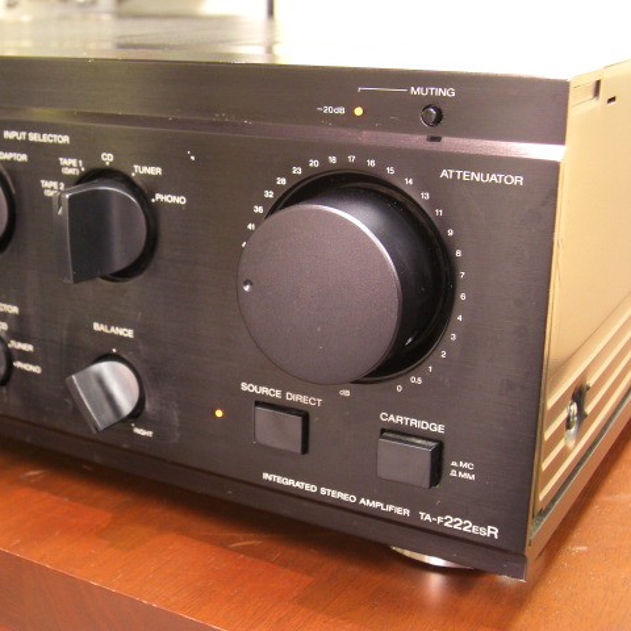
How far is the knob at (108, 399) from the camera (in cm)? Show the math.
Endpoints: (77, 406), (138, 376)
Actual size ≈ 2.1 cm
Apparent size = √((138 − 77)² + (406 − 376)²) = 68 px
Focal length ≈ 1090 px
Depth = focal length × actual size / apparent size = 1090 × 2.1 / 68 = 33.7 cm
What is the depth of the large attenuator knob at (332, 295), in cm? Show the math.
Endpoints: (237, 282), (453, 282)
Actual size ≈ 5.7 cm
Apparent size = 453 − 237 = 216 px
Depth = focal length × actual size / apparent size = 1090 × 5.7 / 216 = 28.8 cm
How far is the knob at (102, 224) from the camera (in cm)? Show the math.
Endpoints: (102, 177), (102, 279)
Actual size ≈ 3.0 cm
Apparent size = 279 − 177 = 102 px
Depth = focal length × actual size / apparent size = 1090 × 3.0 / 102 = 32.1 cm
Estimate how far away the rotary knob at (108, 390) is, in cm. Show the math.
Endpoints: (78, 408), (137, 377)
Actual size ≈ 2.1 cm
Apparent size = √((137 − 78)² + (408 − 377)²) = 67 px
Depth = focal length × actual size / apparent size = 1090 × 2.1 / 67 = 34.2 cm
